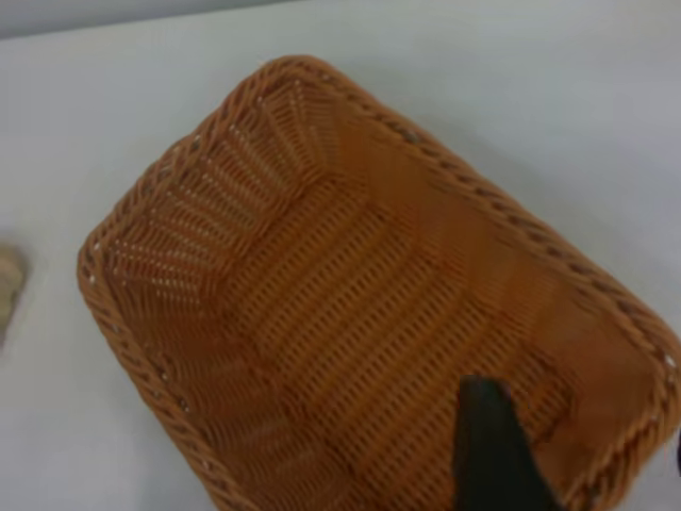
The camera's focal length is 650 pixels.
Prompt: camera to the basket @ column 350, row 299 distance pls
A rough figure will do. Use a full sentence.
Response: Seen from the camera, the basket @ column 350, row 299 lies at a depth of 412 mm.

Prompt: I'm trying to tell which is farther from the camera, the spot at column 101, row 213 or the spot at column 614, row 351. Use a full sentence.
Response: Comparing the spot at column 101, row 213 with the spot at column 614, row 351, the object at greater depth is the spot at column 101, row 213.

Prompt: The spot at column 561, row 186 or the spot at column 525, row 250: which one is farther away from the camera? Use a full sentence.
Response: For the spot at column 561, row 186 versus the spot at column 525, row 250, the deeper object is the spot at column 561, row 186.

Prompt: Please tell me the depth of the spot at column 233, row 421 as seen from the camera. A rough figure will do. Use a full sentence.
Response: Along the camera's viewing axis, the spot at column 233, row 421 is 358 mm out.

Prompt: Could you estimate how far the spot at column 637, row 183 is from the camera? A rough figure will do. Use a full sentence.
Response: The distance from the camera to the spot at column 637, row 183 is 393 mm.

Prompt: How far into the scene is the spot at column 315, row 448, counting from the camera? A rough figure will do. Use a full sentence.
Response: The distance from the camera to the spot at column 315, row 448 is 379 mm.

